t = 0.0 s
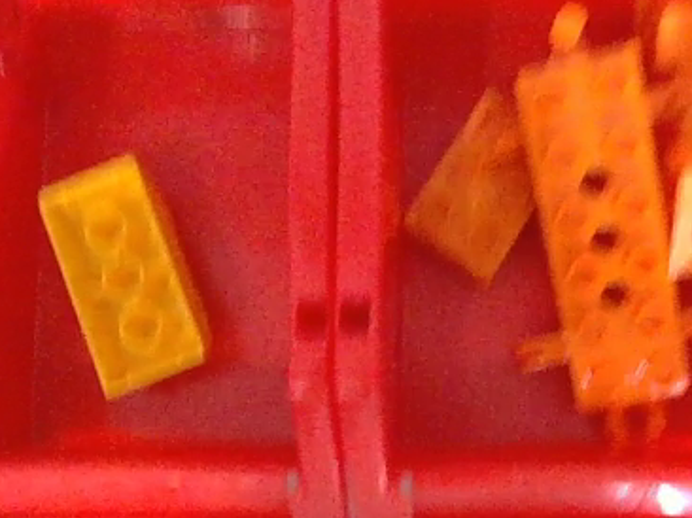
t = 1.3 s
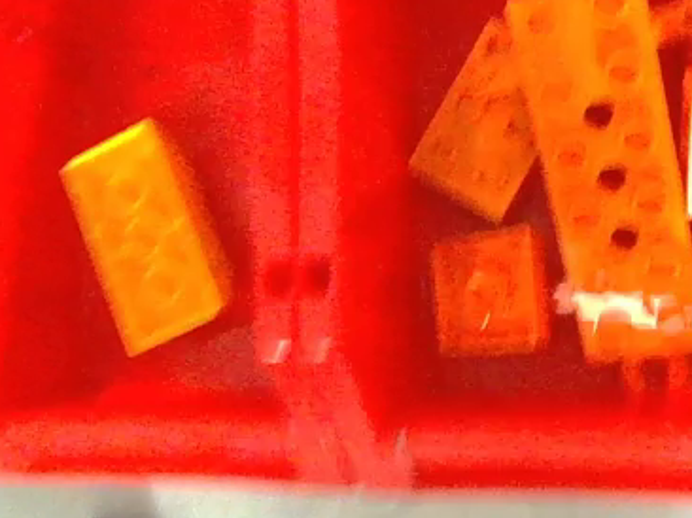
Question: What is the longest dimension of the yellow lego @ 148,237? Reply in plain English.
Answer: It's 6.7 centimetres long.

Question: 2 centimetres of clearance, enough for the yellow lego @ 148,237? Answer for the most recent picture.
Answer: no

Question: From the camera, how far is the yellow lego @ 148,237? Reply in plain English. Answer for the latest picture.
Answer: 22.8 centimetres or so.

